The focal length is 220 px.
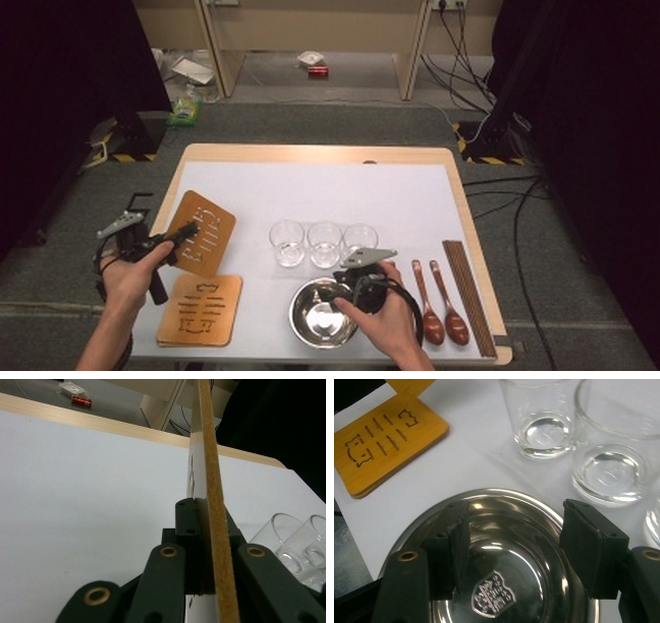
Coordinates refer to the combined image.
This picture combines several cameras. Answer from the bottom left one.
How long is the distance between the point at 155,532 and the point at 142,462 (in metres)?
0.139

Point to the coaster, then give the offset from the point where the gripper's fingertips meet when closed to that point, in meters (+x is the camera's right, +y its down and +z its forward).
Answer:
[214,481], offset (-0.001, -0.014, -0.041)

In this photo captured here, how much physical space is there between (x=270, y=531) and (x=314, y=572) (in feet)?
0.186

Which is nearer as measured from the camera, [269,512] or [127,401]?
[269,512]

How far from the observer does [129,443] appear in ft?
1.282

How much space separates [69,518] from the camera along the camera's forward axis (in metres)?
0.242

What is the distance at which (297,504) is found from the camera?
1.606ft

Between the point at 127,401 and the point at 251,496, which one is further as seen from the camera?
the point at 127,401

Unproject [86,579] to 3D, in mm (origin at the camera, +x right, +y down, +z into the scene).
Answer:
(-68, 71, 203)

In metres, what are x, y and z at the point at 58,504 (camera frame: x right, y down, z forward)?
(-0.113, 0.004, 0.249)

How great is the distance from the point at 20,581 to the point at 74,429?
250mm

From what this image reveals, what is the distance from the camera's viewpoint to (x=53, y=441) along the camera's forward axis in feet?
1.044

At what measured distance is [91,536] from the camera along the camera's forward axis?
0.776ft

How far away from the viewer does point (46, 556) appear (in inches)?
8.09

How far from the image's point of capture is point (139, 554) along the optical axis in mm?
242

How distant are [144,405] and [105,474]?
6.951 feet

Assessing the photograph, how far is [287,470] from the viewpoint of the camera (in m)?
0.631

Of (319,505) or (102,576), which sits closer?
(102,576)
